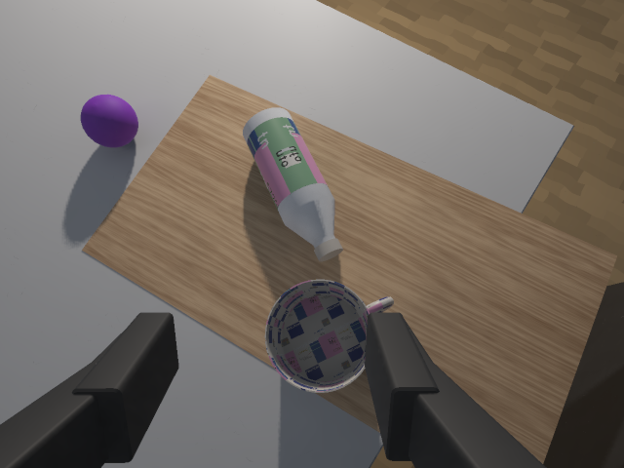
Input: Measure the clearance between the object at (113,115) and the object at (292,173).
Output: 15 cm
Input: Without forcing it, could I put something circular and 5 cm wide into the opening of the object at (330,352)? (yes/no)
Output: yes
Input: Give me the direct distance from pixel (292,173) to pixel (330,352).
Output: 20 cm
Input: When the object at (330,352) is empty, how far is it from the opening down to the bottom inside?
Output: 9 cm
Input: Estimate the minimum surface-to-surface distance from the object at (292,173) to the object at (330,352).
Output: 3 cm
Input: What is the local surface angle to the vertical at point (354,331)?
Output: 90°
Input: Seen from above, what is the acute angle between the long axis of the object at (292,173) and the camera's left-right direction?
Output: 65°
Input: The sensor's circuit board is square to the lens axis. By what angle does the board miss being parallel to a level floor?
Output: 18°
